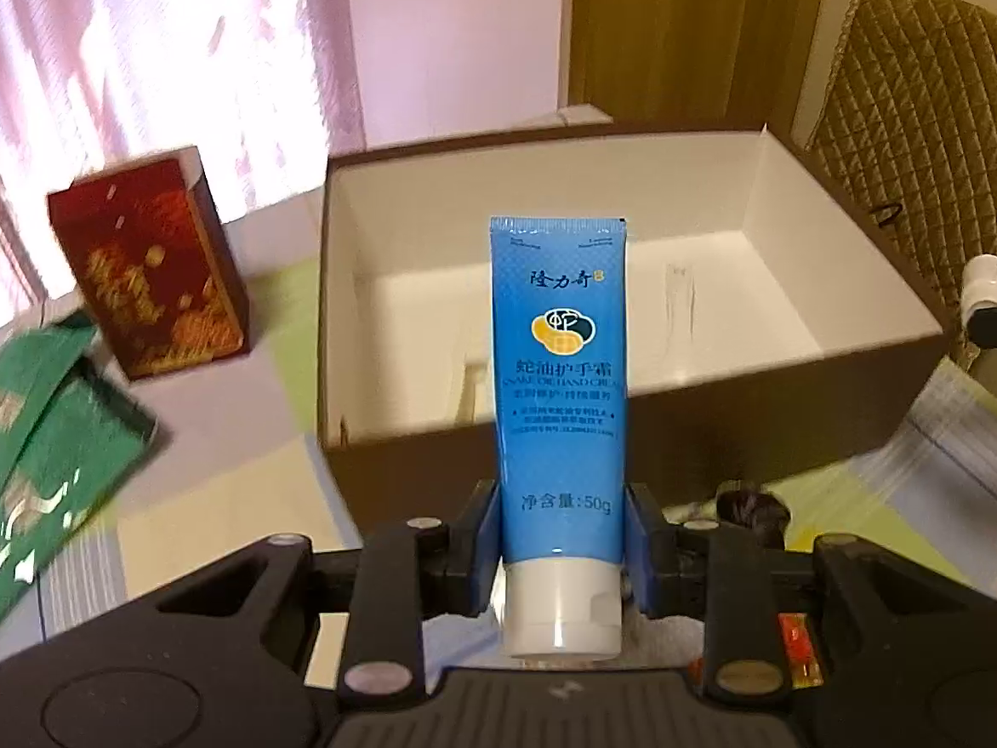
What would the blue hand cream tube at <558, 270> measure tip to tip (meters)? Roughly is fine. 0.10
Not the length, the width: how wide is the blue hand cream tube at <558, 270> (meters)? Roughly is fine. 0.03
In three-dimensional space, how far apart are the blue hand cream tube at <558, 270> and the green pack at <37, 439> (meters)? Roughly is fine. 0.41
